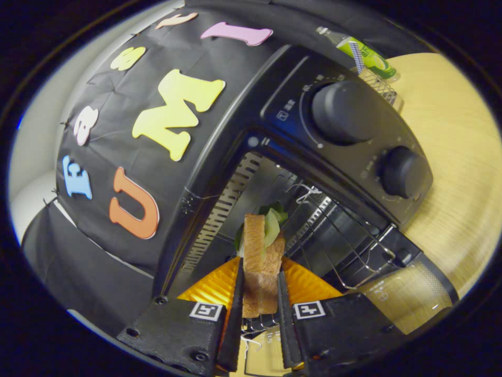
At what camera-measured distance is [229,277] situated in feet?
0.336

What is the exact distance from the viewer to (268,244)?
0.393ft

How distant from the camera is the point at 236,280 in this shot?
97mm

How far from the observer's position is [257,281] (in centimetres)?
10.3

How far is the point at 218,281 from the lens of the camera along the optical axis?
9.5 centimetres

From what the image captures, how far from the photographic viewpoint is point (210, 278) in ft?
0.324
